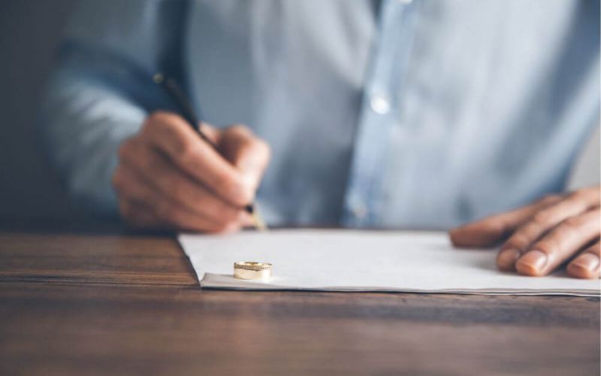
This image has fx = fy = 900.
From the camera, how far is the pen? The camera is separated from the pen by 0.669 metres.
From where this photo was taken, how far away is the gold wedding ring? Relative to the camera, the gold wedding ring sits at a depth of 0.460 metres.
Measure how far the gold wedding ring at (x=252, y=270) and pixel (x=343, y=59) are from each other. The real-world distance between the gold wedding ring at (x=252, y=270) and pixel (x=343, y=59) is approximately 0.414 metres.
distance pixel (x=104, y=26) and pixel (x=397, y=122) The straight-line distance between pixel (x=104, y=26) and pixel (x=397, y=122) is 0.296 metres.
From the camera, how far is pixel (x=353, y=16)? In camera coordinates, pixel (x=353, y=16) has a depth of 0.828 metres.
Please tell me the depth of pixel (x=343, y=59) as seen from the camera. From where the picture was taken, pixel (x=343, y=59) is about 0.837 metres away.
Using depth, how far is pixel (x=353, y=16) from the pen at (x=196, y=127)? The straight-line distance between pixel (x=353, y=16) and the pen at (x=196, y=127) is 0.232 metres.
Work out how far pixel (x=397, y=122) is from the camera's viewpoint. The range from the camera to pixel (x=397, y=122) is 0.833 metres.
